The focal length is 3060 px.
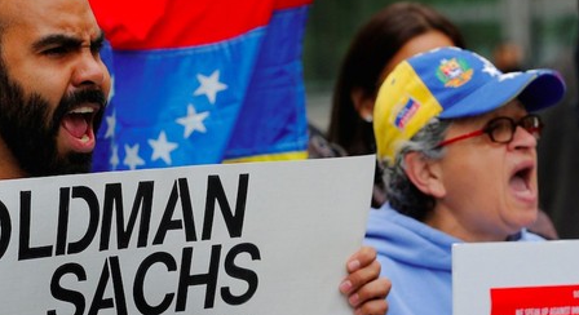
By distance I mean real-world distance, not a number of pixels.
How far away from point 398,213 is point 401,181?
91 mm

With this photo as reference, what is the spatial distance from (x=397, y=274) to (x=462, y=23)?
27.9m

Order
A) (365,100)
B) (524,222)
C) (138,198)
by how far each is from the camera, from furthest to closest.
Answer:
(365,100) → (524,222) → (138,198)

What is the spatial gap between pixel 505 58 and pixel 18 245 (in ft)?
62.3

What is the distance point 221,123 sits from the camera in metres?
9.11

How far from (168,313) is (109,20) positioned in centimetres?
274

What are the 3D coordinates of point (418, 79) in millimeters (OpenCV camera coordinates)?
(341, -208, 8109)

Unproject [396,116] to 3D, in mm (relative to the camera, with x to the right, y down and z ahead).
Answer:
(285, -109, 8167)

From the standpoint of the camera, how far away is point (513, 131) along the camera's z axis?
796 cm

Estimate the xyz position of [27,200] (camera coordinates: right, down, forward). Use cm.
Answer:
(-51, 8, 593)

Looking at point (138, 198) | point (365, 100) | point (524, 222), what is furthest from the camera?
point (365, 100)

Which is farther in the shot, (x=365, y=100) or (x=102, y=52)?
(x=365, y=100)

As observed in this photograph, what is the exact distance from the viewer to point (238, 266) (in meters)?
6.37

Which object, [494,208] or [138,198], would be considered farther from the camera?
[494,208]

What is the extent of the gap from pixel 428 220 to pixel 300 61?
1545 millimetres

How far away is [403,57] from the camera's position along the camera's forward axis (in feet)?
34.3

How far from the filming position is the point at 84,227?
605 cm

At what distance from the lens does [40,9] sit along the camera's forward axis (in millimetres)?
6515

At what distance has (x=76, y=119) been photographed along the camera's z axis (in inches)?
258

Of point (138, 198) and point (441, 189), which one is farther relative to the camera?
point (441, 189)

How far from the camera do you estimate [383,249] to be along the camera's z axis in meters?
7.87

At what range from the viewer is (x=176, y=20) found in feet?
30.1

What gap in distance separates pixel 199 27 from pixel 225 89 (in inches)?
8.2
